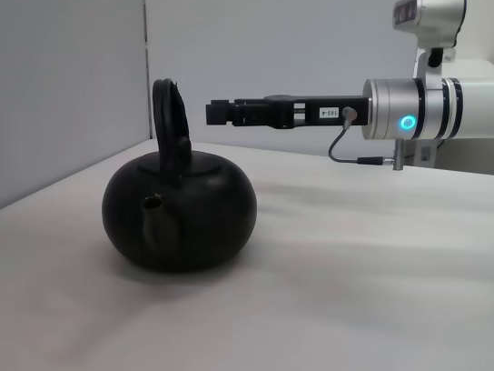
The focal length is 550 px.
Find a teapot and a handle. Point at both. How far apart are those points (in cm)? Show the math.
Teapot: pixel (178, 211), depth: about 43.0 cm
Handle: pixel (172, 129), depth: about 43.6 cm
Difference across the image: about 6.5 cm
Depth difference = 43.6 - 43.0 = 0.6 cm
Total distance = sqrt(difference across the image^2 + depth difference^2) = sqrt(6.5^2 + 0.6^2) = 6.5 cm
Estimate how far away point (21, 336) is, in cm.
38.3
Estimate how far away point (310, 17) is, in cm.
76.0
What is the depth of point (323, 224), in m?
0.588
